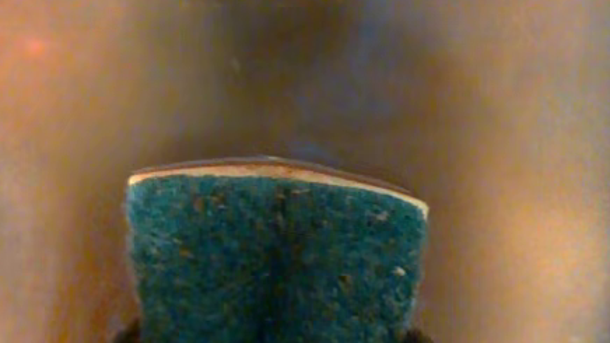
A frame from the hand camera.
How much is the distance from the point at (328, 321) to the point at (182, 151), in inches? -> About 1.9 inches
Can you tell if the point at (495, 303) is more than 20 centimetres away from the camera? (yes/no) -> No
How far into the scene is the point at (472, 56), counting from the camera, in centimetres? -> About 10.9 centimetres
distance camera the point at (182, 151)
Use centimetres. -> About 9.6 centimetres
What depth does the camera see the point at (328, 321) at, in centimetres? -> About 7.1 centimetres
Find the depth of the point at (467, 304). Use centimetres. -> About 10.5 centimetres
